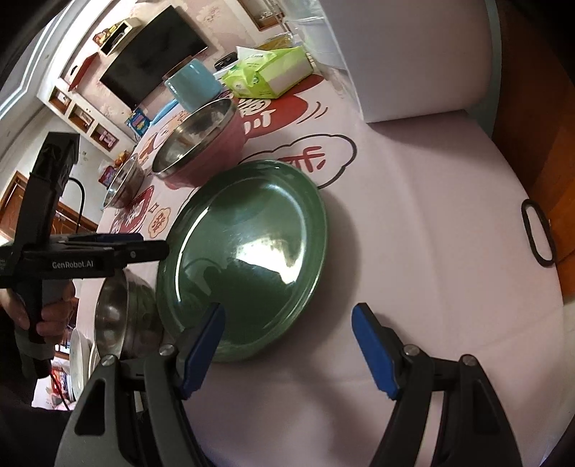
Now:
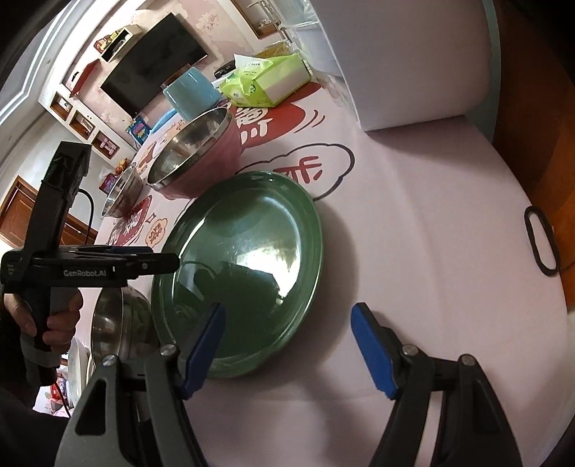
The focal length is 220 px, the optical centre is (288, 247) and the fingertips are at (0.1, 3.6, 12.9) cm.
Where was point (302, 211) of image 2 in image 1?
[306, 199]
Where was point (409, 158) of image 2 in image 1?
[411, 150]
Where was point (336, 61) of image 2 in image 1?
[340, 55]
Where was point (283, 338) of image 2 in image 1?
[284, 326]
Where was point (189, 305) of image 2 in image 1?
[193, 294]
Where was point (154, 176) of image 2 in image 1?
[158, 166]
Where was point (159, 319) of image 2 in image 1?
[163, 307]
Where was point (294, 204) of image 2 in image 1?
[299, 192]
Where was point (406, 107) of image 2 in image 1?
[409, 101]
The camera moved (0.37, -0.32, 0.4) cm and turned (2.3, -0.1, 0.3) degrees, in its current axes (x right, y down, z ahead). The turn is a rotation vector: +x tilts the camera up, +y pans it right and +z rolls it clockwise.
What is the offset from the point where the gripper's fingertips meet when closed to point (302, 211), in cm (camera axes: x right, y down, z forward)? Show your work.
Same point in image 1: (306, 199)
Lens distortion: small
Corrected for the turn = (306, 199) rotated by (-2.3, 0.1, -0.3) degrees = (306, 208)
Disparity in x = 306 − 302 = 4 px, too small to triangulate
Depth by eye ≈ 16.0 cm
Right of the camera = (x − centre x) × depth / focal length = (302 − 288) × 16.0 / 220 = 1.0 cm
Down from the camera = (y − centre y) × depth / focal length = (211 − 247) × 16.0 / 220 = -2.6 cm
Offset = (right, down, depth) − fingertips = (1.0, -2.6, 16.0) − (0.1, 3.6, 12.9) = (0.9, -6.2, 3.1) cm
If I closed now, would that point be between the fingertips? no
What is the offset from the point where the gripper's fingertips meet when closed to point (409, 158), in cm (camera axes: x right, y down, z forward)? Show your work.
Same point in image 1: (411, 150)
Lens distortion: too large to triangulate
Depth by eye ≈ 15.5 cm
Right of the camera ≈ 10.2 cm
Down from the camera ≈ -7.6 cm
Offset = (right, down, depth) − fingertips = (10.2, -7.6, 15.5) − (0.1, 3.6, 12.9) = (10.1, -11.2, 2.6) cm
If I closed now, would that point be between the fingertips? no
